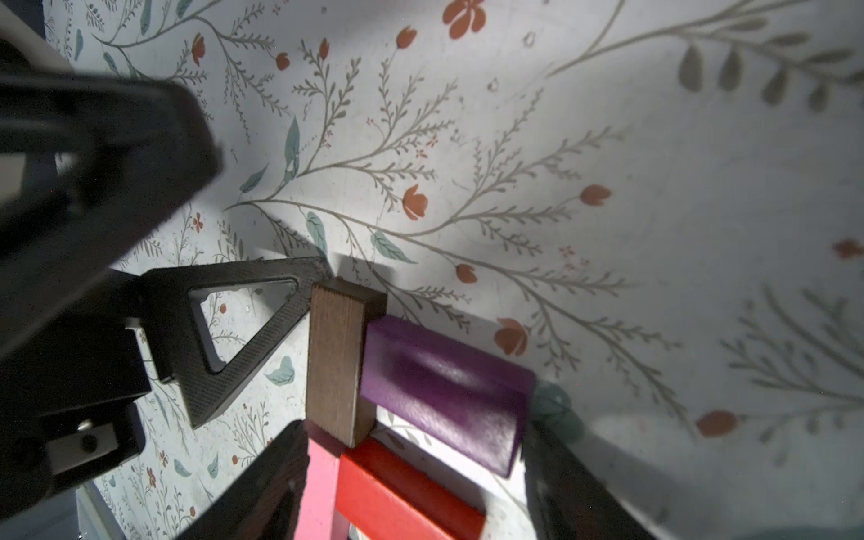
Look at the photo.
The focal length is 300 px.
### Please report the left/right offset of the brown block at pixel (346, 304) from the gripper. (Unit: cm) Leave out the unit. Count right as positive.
-2.9

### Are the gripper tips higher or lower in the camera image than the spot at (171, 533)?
higher

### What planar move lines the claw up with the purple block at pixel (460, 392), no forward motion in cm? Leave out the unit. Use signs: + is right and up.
[+1.3, +1.2]

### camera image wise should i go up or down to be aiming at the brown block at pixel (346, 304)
up

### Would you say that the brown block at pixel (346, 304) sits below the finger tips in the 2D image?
no

